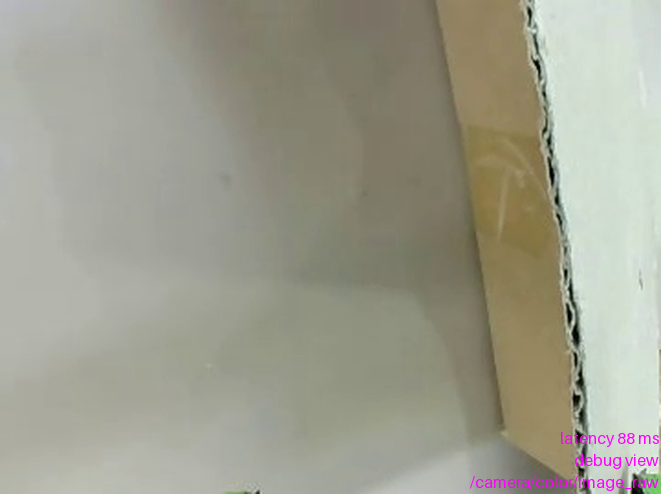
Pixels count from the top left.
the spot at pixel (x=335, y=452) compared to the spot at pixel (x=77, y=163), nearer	the spot at pixel (x=77, y=163)
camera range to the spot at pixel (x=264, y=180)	24.8 centimetres
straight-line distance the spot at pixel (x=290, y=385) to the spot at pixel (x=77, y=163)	12.2 centimetres
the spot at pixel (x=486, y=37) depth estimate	23.6 centimetres
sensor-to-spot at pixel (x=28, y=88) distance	21.0 centimetres
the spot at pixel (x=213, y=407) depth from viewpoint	25.8 centimetres
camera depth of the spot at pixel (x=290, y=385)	26.9 centimetres
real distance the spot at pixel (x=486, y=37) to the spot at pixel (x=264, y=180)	9.9 centimetres
